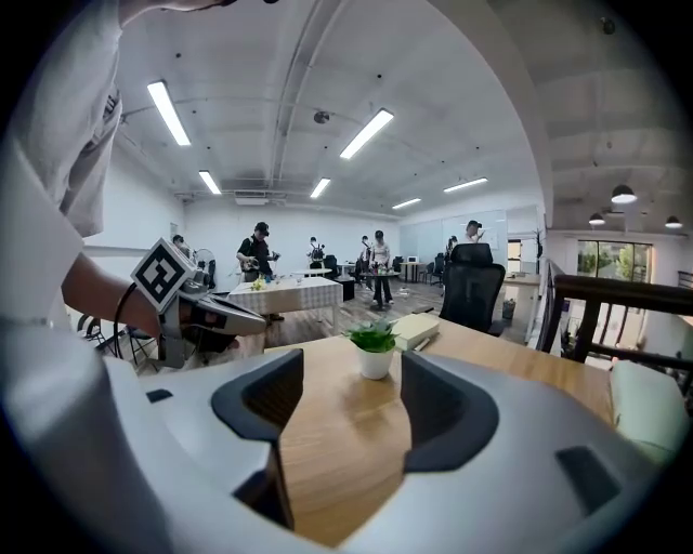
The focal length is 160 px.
In this image, which is closer: the plant seen at (x=375, y=344) or the surface at (x=211, y=187)? plant seen at (x=375, y=344)
So how far away from us is the surface at (x=269, y=285) in this picture, in meters? Just the number. 1.80
How far back from the lens is the surface at (x=218, y=218), in meters? Just the number. 4.19
Taking depth into account, what's the distance between the surface at (x=269, y=285) and the plant seen at (x=375, y=344), in meters? Just the number. 1.77
Say the depth of the surface at (x=338, y=413). Use meters. Just the number. 0.28
need distance the surface at (x=218, y=218) to the surface at (x=434, y=266)
Use meters. Just the number. 7.51
please estimate depth for the surface at (x=415, y=181)
Use meters. Just the number. 5.10
Along the viewing direction, how far away is the surface at (x=300, y=263), in meters? Just the number. 5.51
